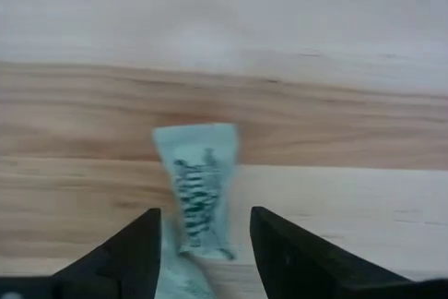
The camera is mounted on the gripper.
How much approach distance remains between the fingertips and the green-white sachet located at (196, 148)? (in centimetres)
0.7 centimetres

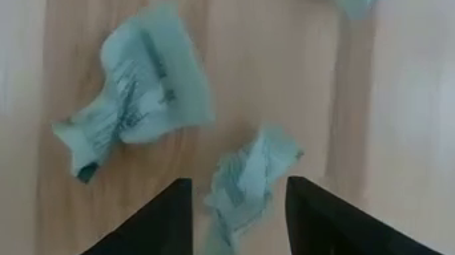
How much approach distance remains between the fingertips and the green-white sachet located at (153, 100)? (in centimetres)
1.3 centimetres

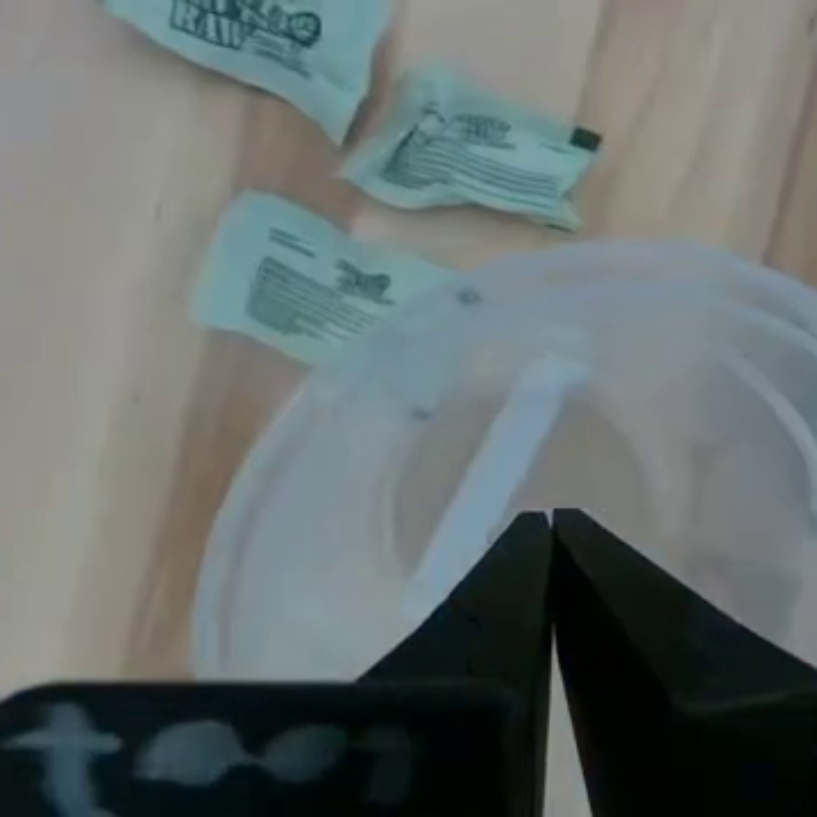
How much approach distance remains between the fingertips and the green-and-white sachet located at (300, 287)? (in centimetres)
7.2 centimetres

